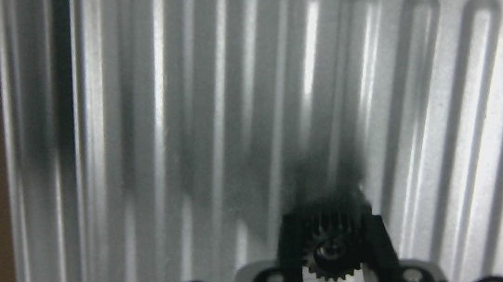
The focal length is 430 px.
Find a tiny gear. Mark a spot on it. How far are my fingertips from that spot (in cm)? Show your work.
Where the fingertips would meet: pixel (331, 242), depth ≈ 16.0 cm
Tiny gear: pixel (331, 247), depth ≈ 14.3 cm
Ahead = object depth - fingertip depth = 14.3 - 16.0 = -1.7 cm
Right of the fingertips ≈ -0.1 cm
Down from the fingertips ≈ -0.5 cm
Distance = √(ahead² + right² + down²) = √((-1.7)² + (-0.1)² + (-0.5)²) = 1.8 cm
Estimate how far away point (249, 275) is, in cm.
11.5
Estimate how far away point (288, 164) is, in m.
0.155
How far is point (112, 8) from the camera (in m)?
0.143
